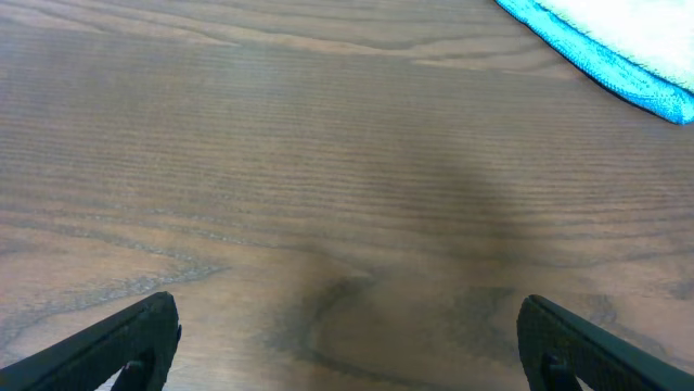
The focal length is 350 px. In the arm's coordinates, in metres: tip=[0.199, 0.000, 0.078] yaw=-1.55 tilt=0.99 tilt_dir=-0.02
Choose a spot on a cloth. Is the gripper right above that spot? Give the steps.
Cloth: pixel (642, 65)
Going straight down, the gripper lands at: (332, 362)
Error right in the image ≈ 0.250 m
Error up in the image ≈ 0.222 m
Image right, in the arm's axes = (cos(yaw), sin(yaw)) = (cos(-1.55), sin(-1.55)) = (0.021, -1.000)
Image up, in the arm's axes = (-sin(yaw), cos(yaw)) = (1.000, 0.021)
Move = error right × image right + error up × image up = 0.250 × (0.021, -1.000) + 0.222 × (1.000, 0.021) = (0.227, -0.245) m
Goal = tip + move = (0.199, 0.000) + (0.227, -0.245) = (0.426, -0.245) m
Length of the move = √(0.227² + (-0.245)²) = 0.334 m
Lined up (within 0.02 m)? 0.334 ≥ 0.02, so no
